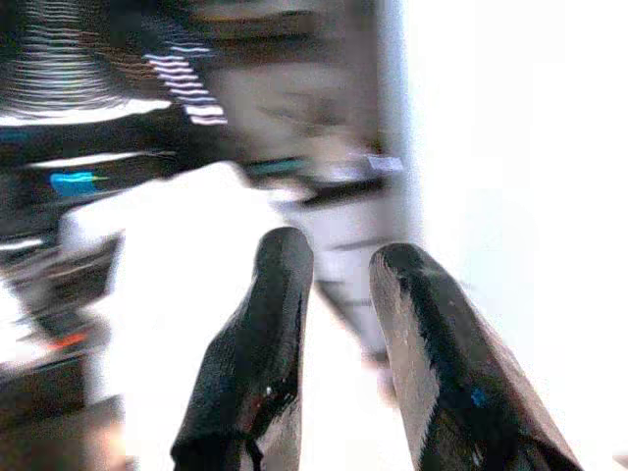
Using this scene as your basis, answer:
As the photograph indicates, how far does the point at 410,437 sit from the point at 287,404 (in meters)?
0.028

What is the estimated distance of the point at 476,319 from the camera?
6.7 centimetres

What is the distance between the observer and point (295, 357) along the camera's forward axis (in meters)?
0.062

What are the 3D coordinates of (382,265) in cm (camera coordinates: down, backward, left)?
(0.8, -9.0, -1.5)

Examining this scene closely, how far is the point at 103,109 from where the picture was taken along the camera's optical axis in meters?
0.658

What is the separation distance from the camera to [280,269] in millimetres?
77

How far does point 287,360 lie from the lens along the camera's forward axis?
0.200 feet

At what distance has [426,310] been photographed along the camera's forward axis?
6.9cm

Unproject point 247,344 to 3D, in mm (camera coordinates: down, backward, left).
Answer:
(18, -62, 10)

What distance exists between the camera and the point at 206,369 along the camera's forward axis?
0.061m

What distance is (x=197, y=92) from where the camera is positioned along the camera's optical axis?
0.699m

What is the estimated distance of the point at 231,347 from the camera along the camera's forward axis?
0.204ft

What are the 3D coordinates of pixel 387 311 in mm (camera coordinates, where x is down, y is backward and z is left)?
(18, -88, -16)
